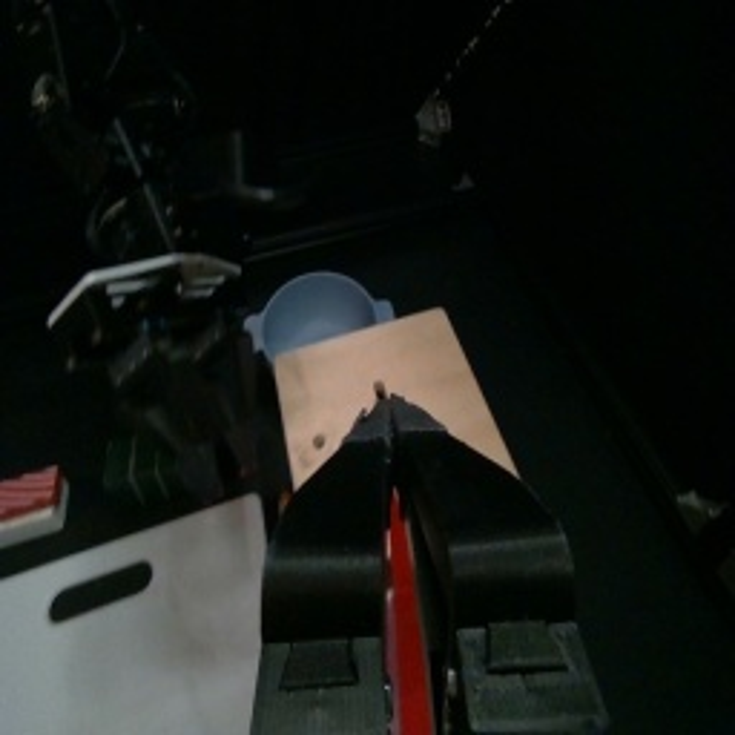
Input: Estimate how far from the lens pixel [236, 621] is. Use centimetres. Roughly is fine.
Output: 36
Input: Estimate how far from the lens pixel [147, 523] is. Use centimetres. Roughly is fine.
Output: 41
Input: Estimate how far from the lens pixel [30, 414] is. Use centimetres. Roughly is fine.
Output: 48
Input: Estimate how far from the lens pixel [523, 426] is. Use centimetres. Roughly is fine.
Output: 47
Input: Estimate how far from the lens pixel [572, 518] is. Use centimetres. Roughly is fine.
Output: 41
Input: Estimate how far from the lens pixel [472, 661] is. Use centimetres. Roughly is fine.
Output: 7
